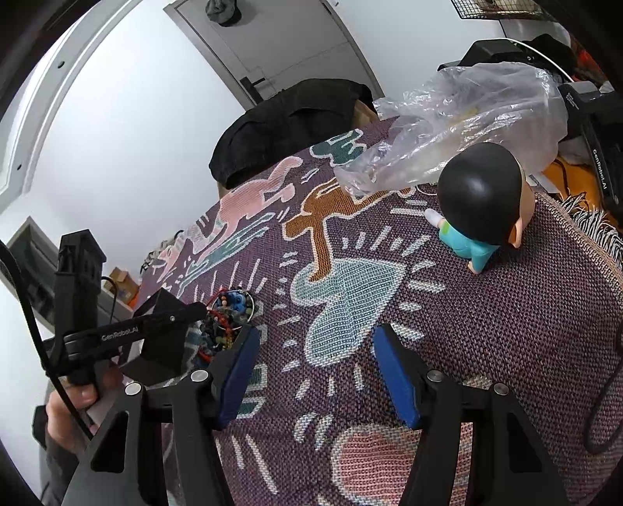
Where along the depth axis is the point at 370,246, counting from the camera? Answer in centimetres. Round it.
It's roughly 22 cm from the lens.
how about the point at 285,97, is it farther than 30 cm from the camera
Yes
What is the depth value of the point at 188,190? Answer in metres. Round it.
Estimated at 1.62 m.
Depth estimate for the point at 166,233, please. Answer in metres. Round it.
Around 1.82 m.
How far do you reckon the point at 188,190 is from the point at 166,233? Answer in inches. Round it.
Roughly 19 in.
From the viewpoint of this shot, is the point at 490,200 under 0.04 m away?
No
